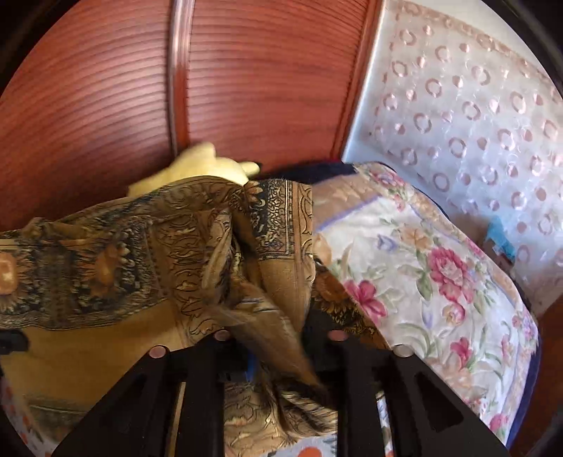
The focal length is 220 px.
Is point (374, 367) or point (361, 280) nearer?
point (374, 367)

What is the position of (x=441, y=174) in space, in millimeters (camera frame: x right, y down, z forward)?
(1183, -473, 1225)

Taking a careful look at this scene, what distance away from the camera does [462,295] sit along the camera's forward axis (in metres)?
0.522

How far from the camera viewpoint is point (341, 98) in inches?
29.38

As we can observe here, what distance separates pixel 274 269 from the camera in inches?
3.85

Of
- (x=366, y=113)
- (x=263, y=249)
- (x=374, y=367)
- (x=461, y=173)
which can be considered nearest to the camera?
(x=374, y=367)

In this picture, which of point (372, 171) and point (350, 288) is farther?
point (372, 171)

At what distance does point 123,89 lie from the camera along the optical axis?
1.099ft

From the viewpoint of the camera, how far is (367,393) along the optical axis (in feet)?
0.156

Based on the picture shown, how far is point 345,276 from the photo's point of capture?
0.528 metres

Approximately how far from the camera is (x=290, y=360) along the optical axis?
7.8 centimetres

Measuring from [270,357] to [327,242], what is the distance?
0.498 metres

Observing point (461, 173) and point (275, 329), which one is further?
point (461, 173)

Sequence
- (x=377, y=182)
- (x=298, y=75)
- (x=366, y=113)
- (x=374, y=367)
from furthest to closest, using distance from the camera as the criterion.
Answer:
(x=366, y=113) > (x=377, y=182) > (x=298, y=75) > (x=374, y=367)

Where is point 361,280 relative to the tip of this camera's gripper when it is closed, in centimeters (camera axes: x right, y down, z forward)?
(21.0, 7.2, 40.3)

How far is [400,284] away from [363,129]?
1586 mm

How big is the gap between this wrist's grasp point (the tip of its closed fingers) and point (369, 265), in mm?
505

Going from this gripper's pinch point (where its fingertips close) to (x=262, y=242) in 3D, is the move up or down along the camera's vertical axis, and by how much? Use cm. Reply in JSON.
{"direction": "up", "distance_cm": 3.5}

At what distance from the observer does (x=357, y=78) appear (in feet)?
2.278

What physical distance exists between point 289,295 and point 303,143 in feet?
2.729

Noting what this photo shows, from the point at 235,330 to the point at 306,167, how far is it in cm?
75.7

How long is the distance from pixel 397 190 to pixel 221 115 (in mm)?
756

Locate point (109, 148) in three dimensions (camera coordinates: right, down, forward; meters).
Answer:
(-0.463, -0.245, 0.412)

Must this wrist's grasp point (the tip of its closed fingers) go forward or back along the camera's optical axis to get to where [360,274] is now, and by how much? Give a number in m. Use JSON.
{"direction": "forward", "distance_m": 0.416}

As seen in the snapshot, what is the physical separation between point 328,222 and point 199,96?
0.503m

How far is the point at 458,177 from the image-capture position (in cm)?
111.8

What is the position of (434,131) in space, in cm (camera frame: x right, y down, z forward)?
(110.7, -77.7, 113.7)
